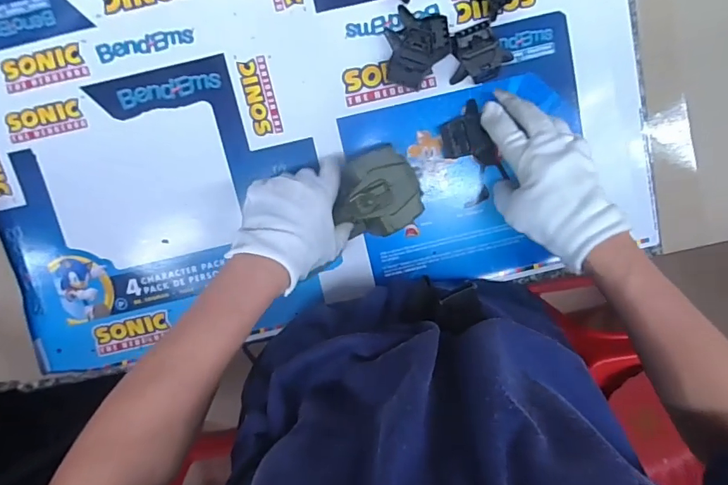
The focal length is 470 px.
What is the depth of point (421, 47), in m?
0.467
